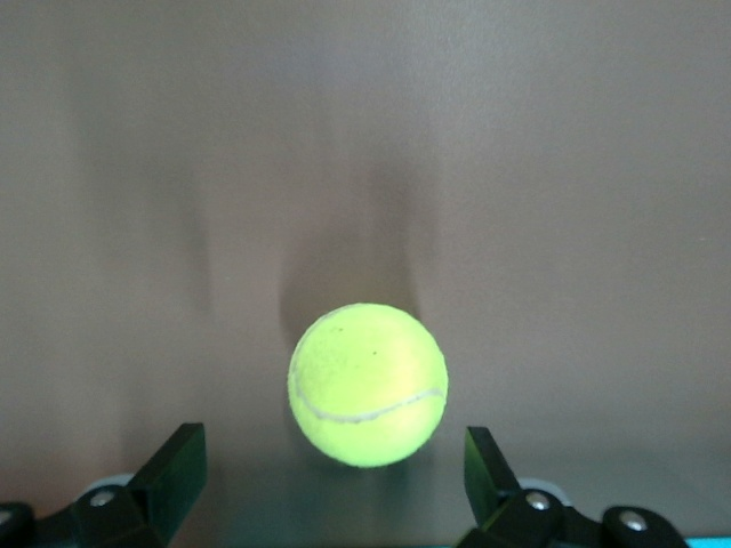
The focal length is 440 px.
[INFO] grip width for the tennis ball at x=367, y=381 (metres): 0.059
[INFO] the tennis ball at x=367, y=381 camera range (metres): 0.151
